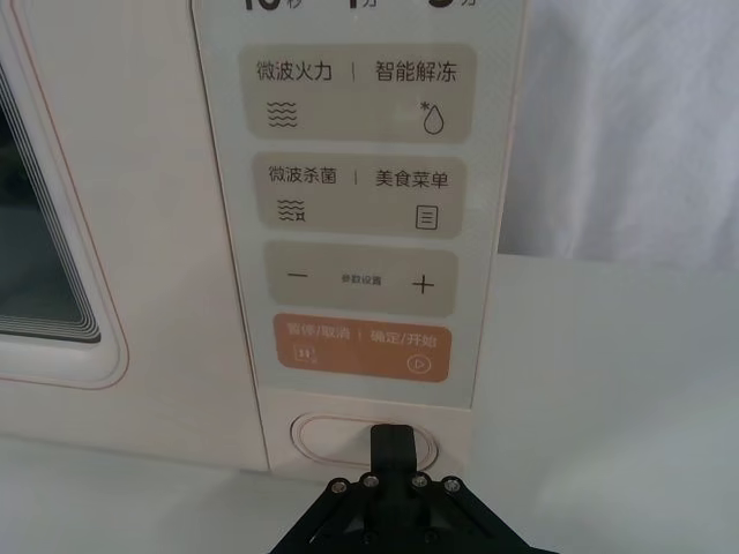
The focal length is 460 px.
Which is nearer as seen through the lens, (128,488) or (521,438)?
(128,488)

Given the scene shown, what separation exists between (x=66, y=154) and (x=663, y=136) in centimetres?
45.8

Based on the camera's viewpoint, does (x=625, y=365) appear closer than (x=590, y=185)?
Yes

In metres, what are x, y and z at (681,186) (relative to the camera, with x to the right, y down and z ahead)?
(0.295, -0.088, 0.424)

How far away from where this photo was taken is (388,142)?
117 millimetres

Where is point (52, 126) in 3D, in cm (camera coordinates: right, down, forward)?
(-9.3, -4.5, 13.2)

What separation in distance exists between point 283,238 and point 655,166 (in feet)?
1.376

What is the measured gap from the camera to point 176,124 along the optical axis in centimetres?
12.4

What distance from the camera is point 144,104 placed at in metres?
0.123

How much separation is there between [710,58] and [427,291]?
0.401m

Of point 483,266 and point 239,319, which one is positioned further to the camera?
point 239,319

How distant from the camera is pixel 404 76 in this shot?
4.27 inches

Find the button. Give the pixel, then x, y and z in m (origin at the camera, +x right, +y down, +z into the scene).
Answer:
(348, 439), at (-0.008, 0.061, 0.175)

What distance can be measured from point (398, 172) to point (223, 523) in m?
0.163

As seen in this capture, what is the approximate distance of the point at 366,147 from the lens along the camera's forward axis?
0.387 ft

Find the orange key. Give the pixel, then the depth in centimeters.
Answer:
(361, 347), 15.1 centimeters

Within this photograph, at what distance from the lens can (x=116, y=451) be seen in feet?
0.720

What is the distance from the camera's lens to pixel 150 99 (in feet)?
0.400

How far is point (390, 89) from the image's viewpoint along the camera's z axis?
110 mm
